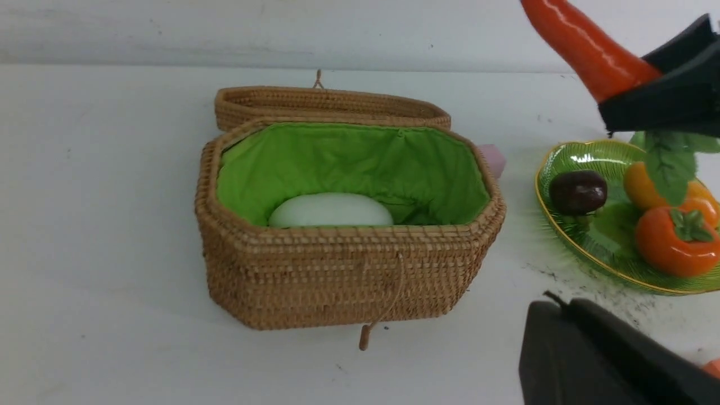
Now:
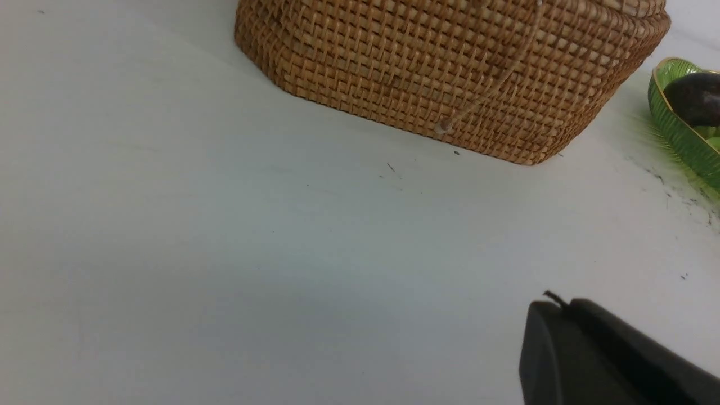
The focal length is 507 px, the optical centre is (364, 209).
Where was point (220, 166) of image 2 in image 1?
out of view
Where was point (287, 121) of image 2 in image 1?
[261, 358]
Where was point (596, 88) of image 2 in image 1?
[463, 275]
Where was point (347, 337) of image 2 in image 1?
out of view
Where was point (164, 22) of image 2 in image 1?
[161, 306]
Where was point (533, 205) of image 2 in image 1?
[453, 345]
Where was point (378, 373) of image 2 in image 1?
out of view
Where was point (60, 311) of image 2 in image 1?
out of view
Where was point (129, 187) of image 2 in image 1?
out of view
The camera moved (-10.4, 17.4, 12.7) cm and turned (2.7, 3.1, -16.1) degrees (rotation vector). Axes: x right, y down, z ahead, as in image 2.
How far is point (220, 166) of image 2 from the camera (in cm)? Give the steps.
In image 1: out of view, so can't triangulate
Estimated depth ~ 26.5 cm
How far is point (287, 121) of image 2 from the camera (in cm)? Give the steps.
In image 1: (261, 358)
Lens distortion: small
Without the rotation = (261, 358) rotated by (-2.7, -3.1, 16.1) degrees = (189, 347)
Parallax in y = 347 - 121 = 226 px
Pixels from centre = 347 - 209 = 138 px
Depth = (focal length * move down - pixels from centre * move ahead) / parallax = (507 * 17.4 - 138 * 12.7) / 226 = (8821.8 - 1752.6) / 226 = 7069.2 / 226 = 31.3 cm
